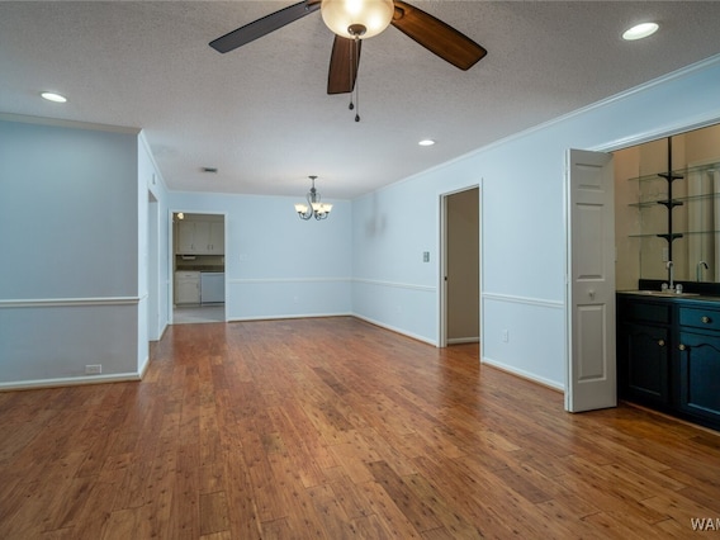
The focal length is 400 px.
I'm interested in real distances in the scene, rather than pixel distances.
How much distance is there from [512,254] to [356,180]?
2.96m

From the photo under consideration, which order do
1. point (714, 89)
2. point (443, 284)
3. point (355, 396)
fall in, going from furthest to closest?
point (443, 284) > point (355, 396) > point (714, 89)

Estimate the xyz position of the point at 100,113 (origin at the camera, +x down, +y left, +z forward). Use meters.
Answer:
(-1.35, 2.24, 3.36)

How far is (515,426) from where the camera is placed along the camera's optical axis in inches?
115

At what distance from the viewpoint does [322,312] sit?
330 inches

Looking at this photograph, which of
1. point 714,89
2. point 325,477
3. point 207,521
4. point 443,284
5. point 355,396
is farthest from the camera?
point 443,284

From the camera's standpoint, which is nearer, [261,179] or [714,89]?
[714,89]

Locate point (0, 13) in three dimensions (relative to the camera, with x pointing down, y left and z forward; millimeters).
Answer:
(-1310, 1835, 1970)

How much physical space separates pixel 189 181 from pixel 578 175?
18.1ft

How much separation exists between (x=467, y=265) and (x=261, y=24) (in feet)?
15.8

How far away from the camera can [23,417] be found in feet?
9.66

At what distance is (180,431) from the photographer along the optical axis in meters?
2.76

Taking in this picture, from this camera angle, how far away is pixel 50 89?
113 inches

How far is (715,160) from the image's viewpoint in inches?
137

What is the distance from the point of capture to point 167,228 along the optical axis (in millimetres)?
7064

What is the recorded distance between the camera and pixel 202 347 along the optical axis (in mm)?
5411

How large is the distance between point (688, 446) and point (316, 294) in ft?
21.2

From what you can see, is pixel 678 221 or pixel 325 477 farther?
pixel 678 221

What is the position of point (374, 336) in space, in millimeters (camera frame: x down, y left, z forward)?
(1051, -220, 6342)

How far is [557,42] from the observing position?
2.37 meters

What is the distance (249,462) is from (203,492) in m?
0.35

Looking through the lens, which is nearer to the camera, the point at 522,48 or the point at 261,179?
the point at 522,48

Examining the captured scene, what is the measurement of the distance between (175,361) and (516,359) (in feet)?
12.6
